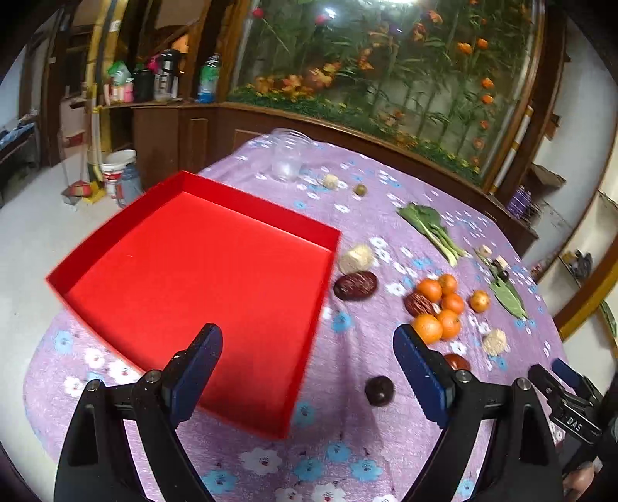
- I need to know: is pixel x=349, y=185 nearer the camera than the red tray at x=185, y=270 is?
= no
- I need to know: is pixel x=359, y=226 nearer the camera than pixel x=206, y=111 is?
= yes
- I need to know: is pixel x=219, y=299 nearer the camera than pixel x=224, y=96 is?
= yes
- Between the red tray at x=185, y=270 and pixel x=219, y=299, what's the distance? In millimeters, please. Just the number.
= 48
